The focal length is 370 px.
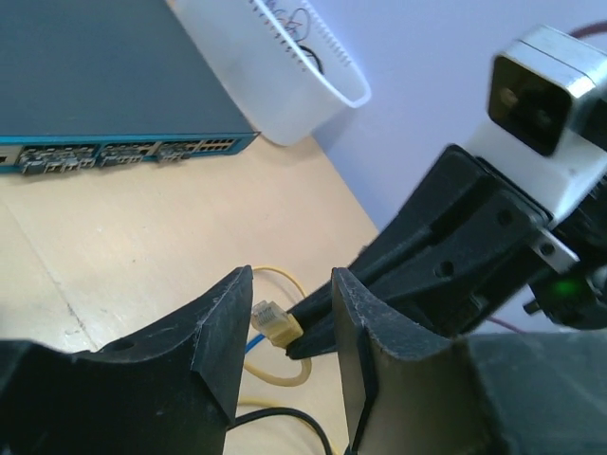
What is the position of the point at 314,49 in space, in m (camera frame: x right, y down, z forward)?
(0.017, -0.367, 0.739)

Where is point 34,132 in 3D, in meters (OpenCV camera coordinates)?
(-0.200, -0.074, 0.270)

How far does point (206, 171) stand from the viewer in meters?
0.46

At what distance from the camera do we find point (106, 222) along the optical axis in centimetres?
32.4

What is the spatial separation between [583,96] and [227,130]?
1.287 ft

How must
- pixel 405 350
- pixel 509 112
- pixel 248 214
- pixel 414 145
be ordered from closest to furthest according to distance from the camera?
1. pixel 405 350
2. pixel 509 112
3. pixel 248 214
4. pixel 414 145

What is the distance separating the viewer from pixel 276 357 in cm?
38.7

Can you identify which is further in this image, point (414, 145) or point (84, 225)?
point (414, 145)

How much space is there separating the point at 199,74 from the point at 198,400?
489mm

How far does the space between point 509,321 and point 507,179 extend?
0.66m

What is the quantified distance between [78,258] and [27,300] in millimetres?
49

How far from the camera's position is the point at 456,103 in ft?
2.24

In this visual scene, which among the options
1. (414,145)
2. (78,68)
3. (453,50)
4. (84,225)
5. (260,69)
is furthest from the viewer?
(414,145)

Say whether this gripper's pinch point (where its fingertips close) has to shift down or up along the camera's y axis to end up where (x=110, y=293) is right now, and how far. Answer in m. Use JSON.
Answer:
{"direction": "down", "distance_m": 0.032}

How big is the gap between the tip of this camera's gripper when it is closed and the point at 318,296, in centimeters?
2.9

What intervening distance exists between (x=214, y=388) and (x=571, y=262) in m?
0.15

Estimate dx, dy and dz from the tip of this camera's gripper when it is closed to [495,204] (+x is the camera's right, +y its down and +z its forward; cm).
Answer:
(8.9, -2.9, 1.2)

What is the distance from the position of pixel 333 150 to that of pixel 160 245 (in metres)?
0.53

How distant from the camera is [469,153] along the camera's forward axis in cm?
18.8

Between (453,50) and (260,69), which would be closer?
(260,69)

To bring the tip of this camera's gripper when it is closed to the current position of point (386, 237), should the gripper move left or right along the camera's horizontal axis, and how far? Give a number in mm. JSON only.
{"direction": "right", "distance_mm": 45}

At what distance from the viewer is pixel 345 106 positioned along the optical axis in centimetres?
56.9

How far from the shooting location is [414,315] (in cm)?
18.6

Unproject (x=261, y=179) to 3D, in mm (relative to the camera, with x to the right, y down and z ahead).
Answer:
(-66, -78, 544)

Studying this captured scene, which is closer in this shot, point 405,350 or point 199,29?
point 405,350

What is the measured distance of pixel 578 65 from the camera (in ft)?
0.46

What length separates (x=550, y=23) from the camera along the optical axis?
589mm
